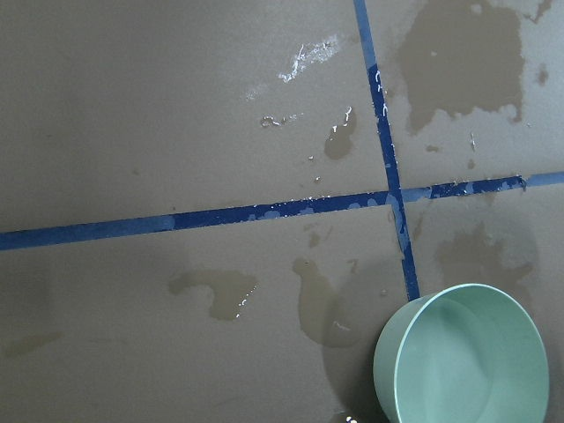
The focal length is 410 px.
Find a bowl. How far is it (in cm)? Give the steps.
Position in the image: (461, 356)
Edges: (375, 353), (545, 353)
Span in the image = 545 - 375 = 170 px
Real span ≈ 11.6 cm
Distance from the camera = focal length * real span / span in the image = 410 * 11.6 / 170 = 28.0 cm
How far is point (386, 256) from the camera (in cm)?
29.6
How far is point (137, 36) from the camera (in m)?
0.261
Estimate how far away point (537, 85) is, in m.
0.363
